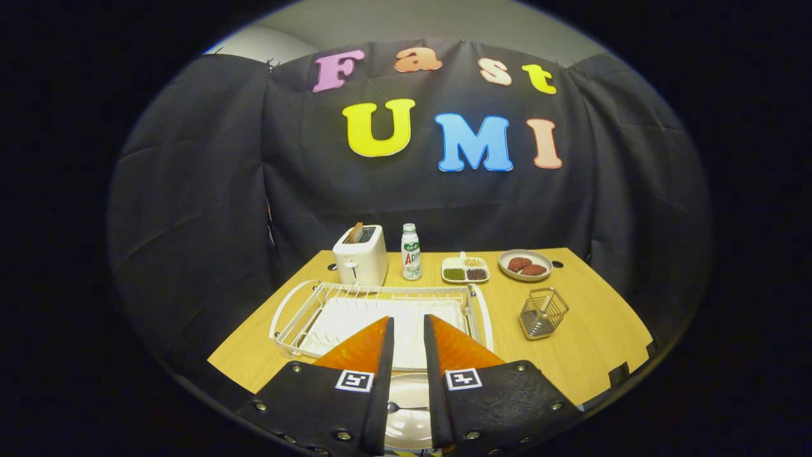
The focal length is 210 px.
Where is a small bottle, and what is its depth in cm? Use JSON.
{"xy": [411, 252], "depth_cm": 59.6}
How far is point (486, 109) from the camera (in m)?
0.734
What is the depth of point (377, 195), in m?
0.861
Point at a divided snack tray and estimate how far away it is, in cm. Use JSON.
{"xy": [465, 270], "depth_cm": 64.8}
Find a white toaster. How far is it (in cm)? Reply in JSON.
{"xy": [361, 256], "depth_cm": 52.0}
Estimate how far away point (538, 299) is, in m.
0.402
